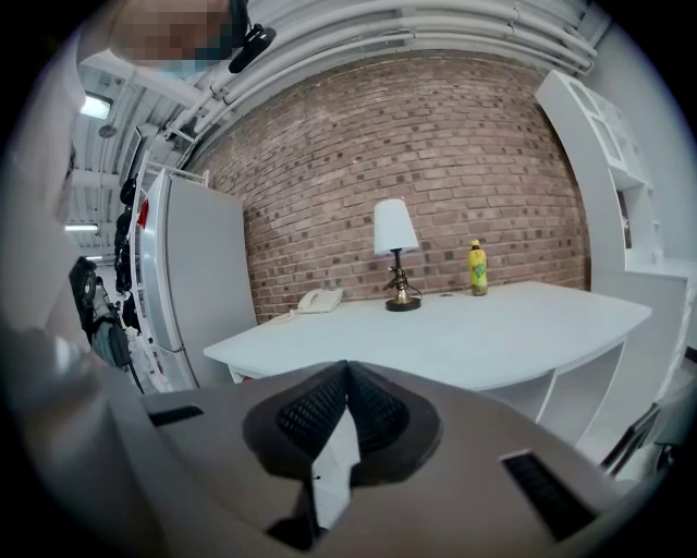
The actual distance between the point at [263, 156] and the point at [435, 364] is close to 1.47 m.
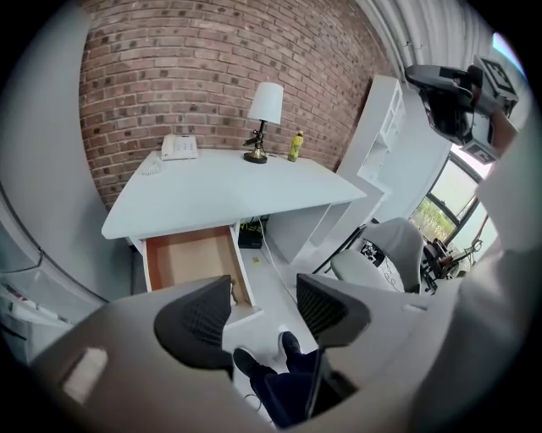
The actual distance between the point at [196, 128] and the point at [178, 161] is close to 0.26 m.
